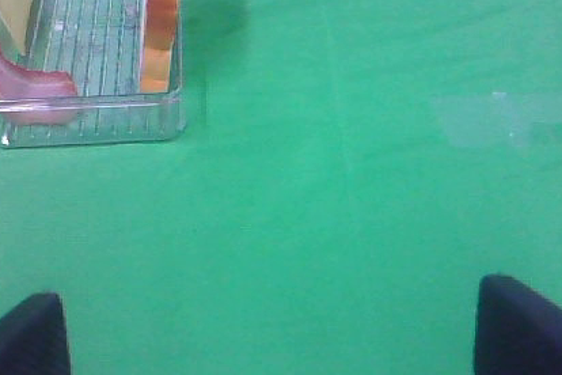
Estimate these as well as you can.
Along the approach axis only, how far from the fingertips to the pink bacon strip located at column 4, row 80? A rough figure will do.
Around 34 cm.
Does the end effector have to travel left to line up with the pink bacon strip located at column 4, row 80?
Yes.
